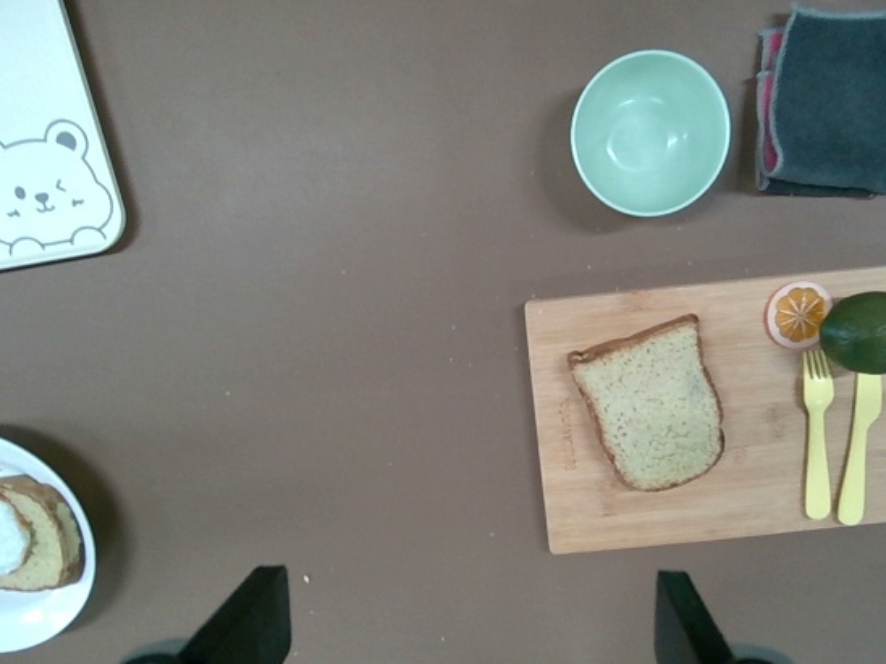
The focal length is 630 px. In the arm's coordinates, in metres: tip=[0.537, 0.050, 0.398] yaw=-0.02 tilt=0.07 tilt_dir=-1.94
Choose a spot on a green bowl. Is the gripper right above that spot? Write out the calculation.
Green bowl: at (650, 136)
Going straight down, the gripper lands at: (513, 344)
Gap right in the picture ≈ 0.114 m
Gap up in the picture ≈ 0.173 m
Picture right, in the arm's axes = (cos(yaw), sin(yaw)) = (cos(-0.02), sin(-0.02)) = (1.000, -0.020)
Picture up, in the arm's axes = (-sin(yaw), cos(yaw)) = (0.020, 1.000)
Move = gap right × picture right + gap up × picture up = 0.114 × (1.000, -0.020) + 0.173 × (0.020, 1.000) = (0.117, 0.171) m
Goal = tip + move = (0.537, 0.050) + (0.117, 0.171) = (0.654, 0.221) m
Distance to move = √(0.117² + 0.171²) = 0.207 m
Lined up (within 0.02 m)? 0.207 ≥ 0.02, so no
